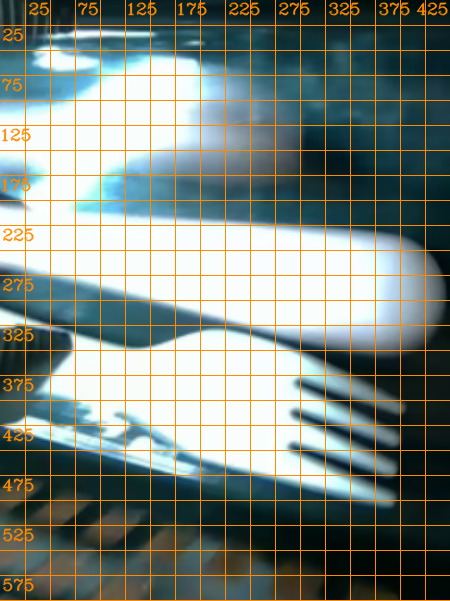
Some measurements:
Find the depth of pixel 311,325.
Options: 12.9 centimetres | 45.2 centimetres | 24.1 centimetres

12.9 centimetres

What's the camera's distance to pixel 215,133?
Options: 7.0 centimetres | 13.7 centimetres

13.7 centimetres

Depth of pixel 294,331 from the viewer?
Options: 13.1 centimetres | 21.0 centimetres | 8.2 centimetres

13.1 centimetres

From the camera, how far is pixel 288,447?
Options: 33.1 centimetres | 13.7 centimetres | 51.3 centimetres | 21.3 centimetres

13.7 centimetres

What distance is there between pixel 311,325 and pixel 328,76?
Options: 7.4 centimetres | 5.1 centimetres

5.1 centimetres

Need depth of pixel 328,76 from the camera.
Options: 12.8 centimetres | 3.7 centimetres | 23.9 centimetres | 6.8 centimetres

12.8 centimetres

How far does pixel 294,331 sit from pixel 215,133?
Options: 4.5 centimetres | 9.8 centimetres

4.5 centimetres

